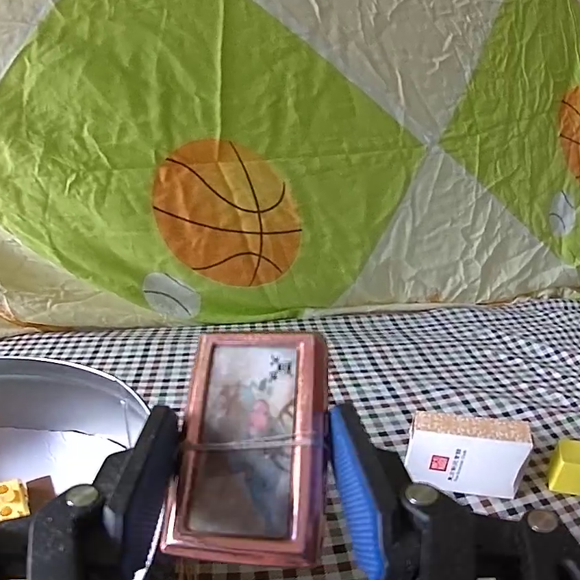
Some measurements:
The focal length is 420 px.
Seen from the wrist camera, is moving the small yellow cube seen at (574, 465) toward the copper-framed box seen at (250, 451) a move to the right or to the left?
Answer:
left
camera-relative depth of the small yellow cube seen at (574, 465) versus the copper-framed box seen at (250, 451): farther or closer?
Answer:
farther
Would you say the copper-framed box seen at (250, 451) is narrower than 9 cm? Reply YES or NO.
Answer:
YES
